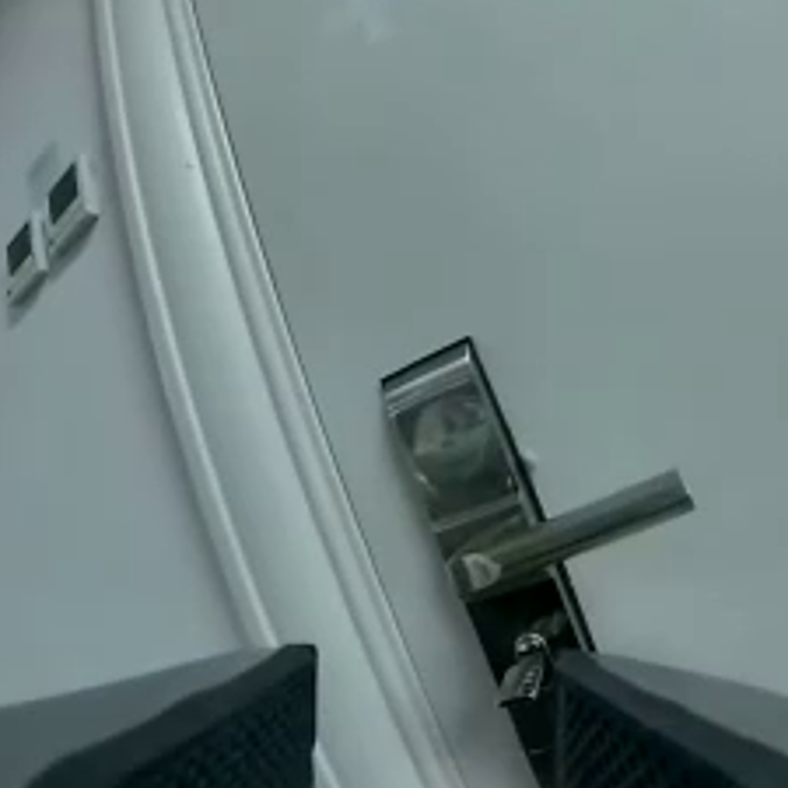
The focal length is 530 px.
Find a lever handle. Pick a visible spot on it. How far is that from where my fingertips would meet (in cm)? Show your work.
Where the fingertips would meet: pixel (409, 655), depth: about 10.7 cm
Lever handle: pixel (516, 562), depth: about 25.5 cm
Ahead = object depth - fingertip depth = 25.5 - 10.7 = 14.8 cm
Right of the fingertips: about 4.4 cm
Down from the fingertips: about 2.4 cm
Distance = sqrt(ahead^2 + right^2 + down^2) = sqrt(14.8^2 + 4.4^2 + 2.4^2) = 15.6 cm
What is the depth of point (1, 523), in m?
0.575
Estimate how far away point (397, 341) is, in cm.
35.2
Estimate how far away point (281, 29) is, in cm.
38.7
